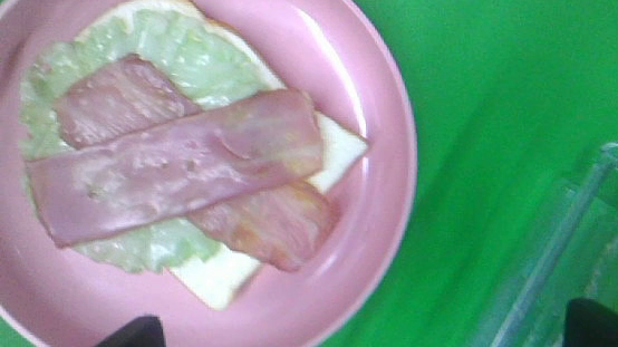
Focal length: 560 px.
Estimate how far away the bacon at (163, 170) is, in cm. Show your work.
Real span: about 12.6 cm
Endpoints: (38, 208), (316, 125)
Span in pixels = sqrt((316 - 38)^2 + (208 - 125)^2) = 290 px
Depth = focal length * real span / span in pixels = 560 * 12.6 / 290 = 24.3 cm
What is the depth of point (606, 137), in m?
0.32
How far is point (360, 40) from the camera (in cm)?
26.7
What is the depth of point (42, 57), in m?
0.24
